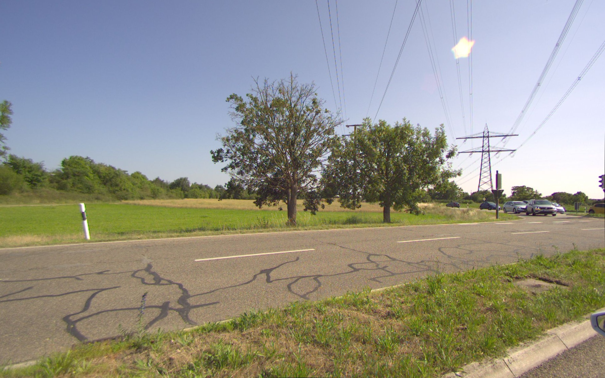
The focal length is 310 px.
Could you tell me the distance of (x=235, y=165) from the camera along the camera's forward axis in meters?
16.3

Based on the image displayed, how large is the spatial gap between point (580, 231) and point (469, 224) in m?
4.02

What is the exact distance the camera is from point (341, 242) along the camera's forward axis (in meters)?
8.75

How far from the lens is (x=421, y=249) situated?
793 cm

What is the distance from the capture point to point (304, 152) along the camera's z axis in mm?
16339

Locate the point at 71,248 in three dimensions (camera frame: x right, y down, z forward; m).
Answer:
(-5.44, 1.28, 7.22)

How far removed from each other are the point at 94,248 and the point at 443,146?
1595 centimetres

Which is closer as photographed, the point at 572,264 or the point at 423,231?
the point at 572,264

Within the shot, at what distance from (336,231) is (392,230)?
2.36 meters

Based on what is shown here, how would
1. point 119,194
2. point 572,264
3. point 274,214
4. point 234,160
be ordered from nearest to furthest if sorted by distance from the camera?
point 572,264, point 234,160, point 274,214, point 119,194

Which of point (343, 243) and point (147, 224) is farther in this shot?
point (147, 224)

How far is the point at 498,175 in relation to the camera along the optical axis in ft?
78.1

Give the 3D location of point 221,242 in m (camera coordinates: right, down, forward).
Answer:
(-2.29, 1.35, 8.49)

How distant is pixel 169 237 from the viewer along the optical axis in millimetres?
9069

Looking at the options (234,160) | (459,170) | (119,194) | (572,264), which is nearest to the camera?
(572,264)

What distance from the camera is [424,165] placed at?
56.3 feet

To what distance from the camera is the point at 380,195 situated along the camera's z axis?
54.7 feet

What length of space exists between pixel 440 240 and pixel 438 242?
1.45ft

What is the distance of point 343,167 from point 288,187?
13.2 ft

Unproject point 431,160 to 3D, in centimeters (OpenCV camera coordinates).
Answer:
(706, -163, 1726)

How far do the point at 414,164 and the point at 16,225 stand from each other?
21.5 metres

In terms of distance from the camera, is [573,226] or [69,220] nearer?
[573,226]

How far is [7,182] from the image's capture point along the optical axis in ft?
154
